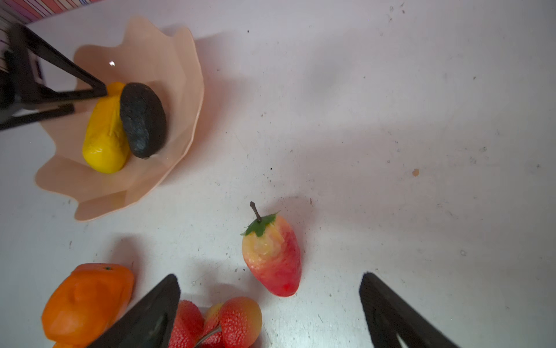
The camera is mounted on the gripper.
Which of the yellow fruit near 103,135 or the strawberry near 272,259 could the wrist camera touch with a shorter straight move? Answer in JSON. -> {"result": "the strawberry"}
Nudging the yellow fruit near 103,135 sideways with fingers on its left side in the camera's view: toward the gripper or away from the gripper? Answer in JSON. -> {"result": "toward the gripper"}
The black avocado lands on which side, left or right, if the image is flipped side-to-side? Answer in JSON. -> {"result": "right"}
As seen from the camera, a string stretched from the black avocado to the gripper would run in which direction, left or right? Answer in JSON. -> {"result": "right"}
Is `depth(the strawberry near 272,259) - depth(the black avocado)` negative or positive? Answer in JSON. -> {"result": "negative"}
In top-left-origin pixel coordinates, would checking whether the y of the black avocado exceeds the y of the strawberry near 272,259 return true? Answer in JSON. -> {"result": "no"}
